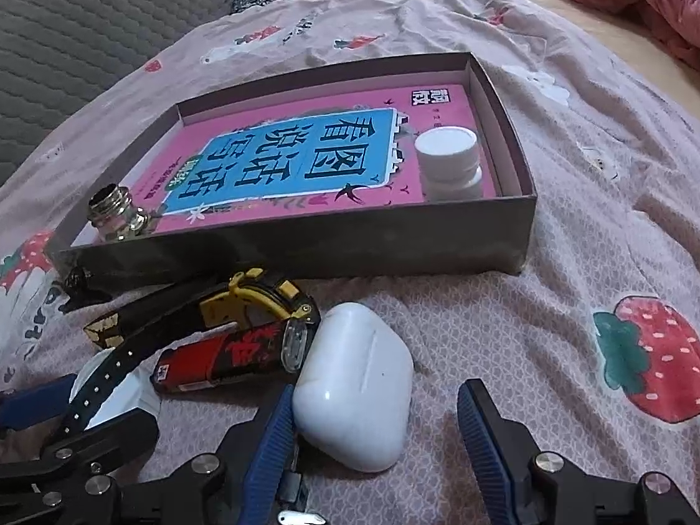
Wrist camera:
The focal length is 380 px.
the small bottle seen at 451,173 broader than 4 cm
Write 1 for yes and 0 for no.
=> 0
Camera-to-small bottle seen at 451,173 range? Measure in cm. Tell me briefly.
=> Its depth is about 14.3 cm.
